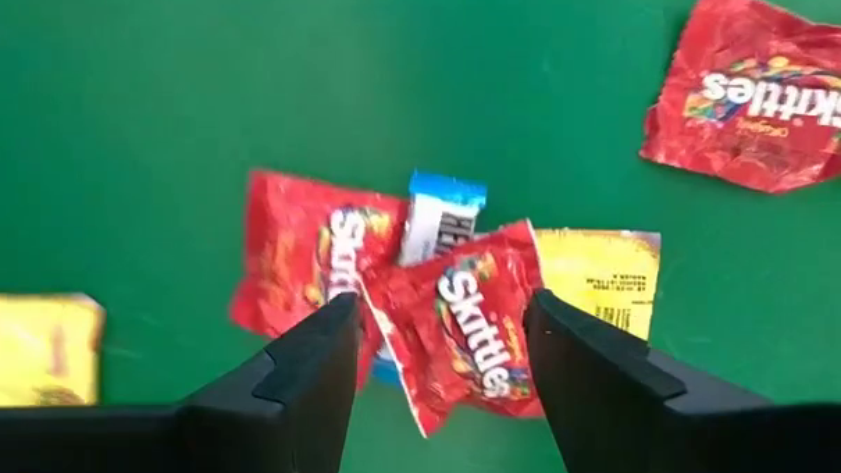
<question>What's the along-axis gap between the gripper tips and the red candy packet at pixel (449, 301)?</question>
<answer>Along the tool axis, the red candy packet at pixel (449, 301) sits beyond the tool tip by 6.6cm.</answer>
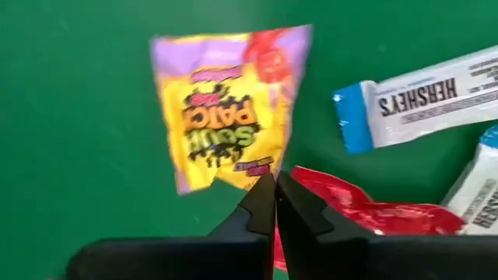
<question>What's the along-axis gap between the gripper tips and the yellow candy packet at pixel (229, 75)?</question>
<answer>Along the tool axis, the yellow candy packet at pixel (229, 75) sits beyond the tool tip by 2.2cm.</answer>
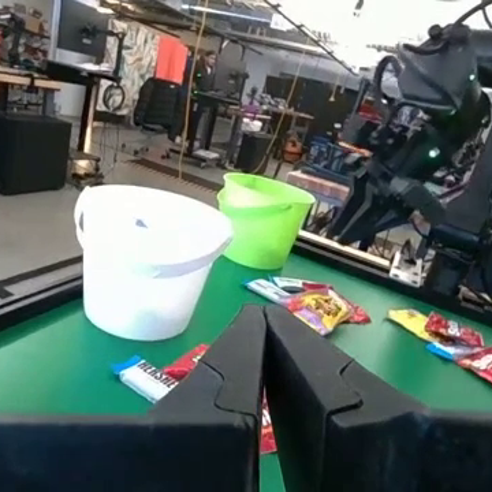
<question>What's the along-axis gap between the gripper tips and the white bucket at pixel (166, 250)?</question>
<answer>Along the tool axis, the white bucket at pixel (166, 250) sits beyond the tool tip by 25.8cm.</answer>
